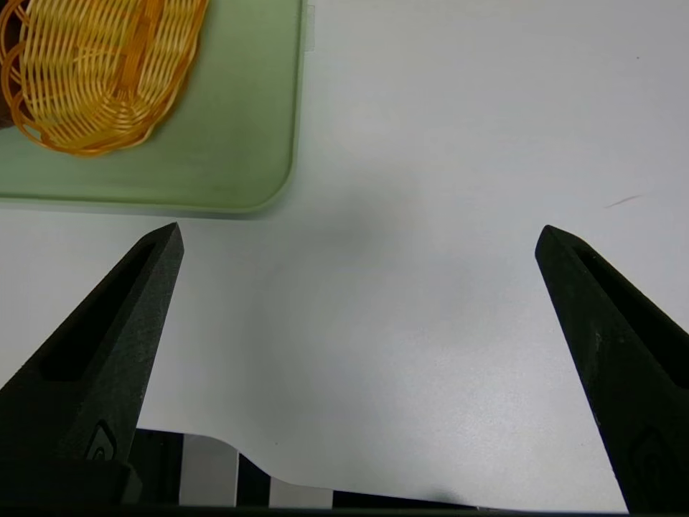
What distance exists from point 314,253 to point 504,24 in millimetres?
186

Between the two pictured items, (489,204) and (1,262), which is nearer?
(489,204)

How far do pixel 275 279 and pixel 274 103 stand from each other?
0.377 feet

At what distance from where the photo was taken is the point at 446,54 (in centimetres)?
29.8

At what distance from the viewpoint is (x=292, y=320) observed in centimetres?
29.6

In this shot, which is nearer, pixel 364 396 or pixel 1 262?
pixel 364 396

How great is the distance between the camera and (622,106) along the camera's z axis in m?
0.289

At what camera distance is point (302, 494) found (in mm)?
291

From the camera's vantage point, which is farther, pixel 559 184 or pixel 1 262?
pixel 1 262

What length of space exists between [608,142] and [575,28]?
74 millimetres

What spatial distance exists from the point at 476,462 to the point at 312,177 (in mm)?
202

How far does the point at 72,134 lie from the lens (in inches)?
10.85

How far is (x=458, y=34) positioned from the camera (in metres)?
0.298

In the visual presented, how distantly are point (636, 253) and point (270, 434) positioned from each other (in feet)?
0.815

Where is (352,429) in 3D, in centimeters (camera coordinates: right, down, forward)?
(0.5, 10.7, 29.1)

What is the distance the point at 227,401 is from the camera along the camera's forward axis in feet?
0.974

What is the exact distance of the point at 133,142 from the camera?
0.902 ft

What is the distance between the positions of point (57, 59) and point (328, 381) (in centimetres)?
26.3

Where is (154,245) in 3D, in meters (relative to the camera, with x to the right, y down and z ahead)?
(-0.044, -0.003, 0.106)

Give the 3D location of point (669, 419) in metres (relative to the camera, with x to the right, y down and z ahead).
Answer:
(0.048, 0.024, 0.071)

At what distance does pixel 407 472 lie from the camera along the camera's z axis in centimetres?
28.7
